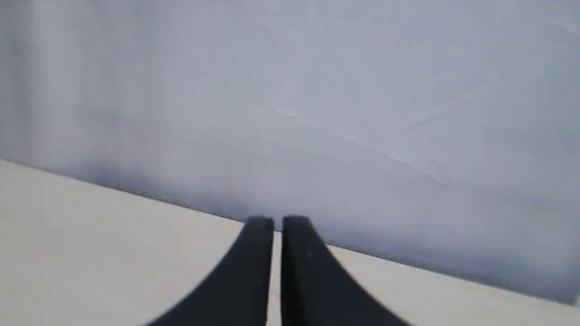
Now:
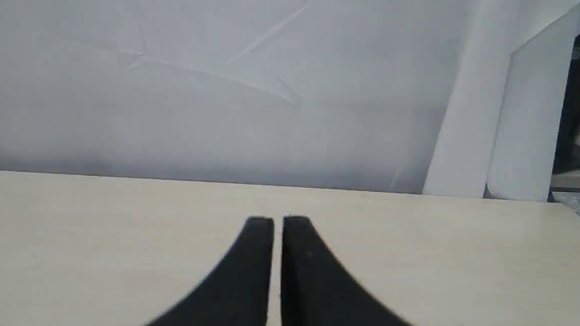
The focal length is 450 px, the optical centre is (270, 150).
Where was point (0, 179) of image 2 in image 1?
[153, 210]
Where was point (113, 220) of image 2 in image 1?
hidden
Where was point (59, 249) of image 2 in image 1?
hidden
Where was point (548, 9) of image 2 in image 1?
out of view
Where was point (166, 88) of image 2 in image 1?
[308, 150]
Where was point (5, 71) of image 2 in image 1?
[169, 113]
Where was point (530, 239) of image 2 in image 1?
out of view
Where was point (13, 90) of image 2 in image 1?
[173, 130]
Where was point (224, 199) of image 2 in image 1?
hidden
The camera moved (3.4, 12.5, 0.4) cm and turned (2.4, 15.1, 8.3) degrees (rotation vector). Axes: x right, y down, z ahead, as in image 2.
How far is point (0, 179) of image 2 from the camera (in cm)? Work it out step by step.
In image 1: (153, 210)
Lens distortion: small
Without the rotation = (153, 210) rotated by (-2.4, -15.1, -8.3) degrees = (26, 265)
Parallax in y = 265 - 179 = 86 px
Pixels from centre = 265 - 150 = 115 px
Depth = (focal length · move down - pixels from centre · move ahead) / parallax = (450 · 12.5 - 115 · 0.4) / 86 = (5625 - 46) / 86 = 5579 / 86 = 64.9 cm
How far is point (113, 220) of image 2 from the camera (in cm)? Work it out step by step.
In image 1: hidden, so can't triangulate
Depth ≈ 56.3 cm
